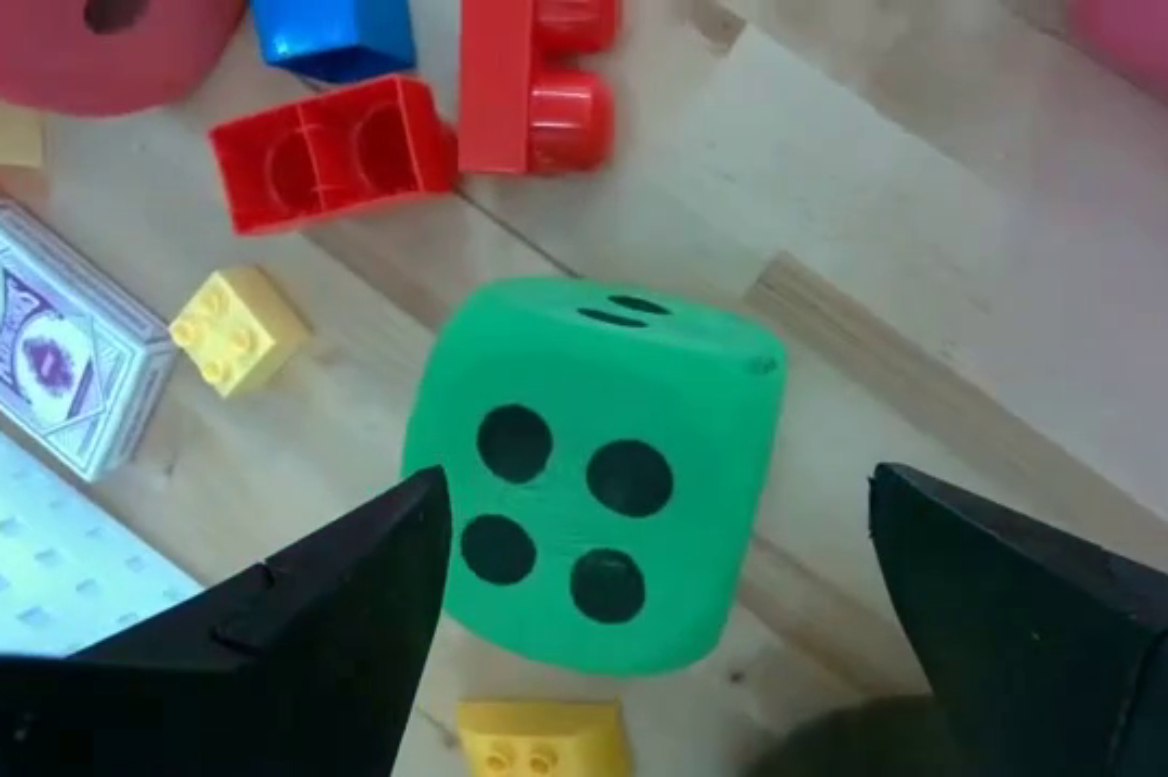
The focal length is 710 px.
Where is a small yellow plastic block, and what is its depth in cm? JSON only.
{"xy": [535, 741], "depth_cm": 24.2}
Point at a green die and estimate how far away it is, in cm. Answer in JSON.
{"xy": [593, 422], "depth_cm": 14.3}
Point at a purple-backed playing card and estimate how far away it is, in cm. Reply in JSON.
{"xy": [33, 326], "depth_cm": 25.8}
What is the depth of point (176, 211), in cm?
25.3
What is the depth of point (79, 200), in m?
0.263
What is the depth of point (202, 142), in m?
0.244
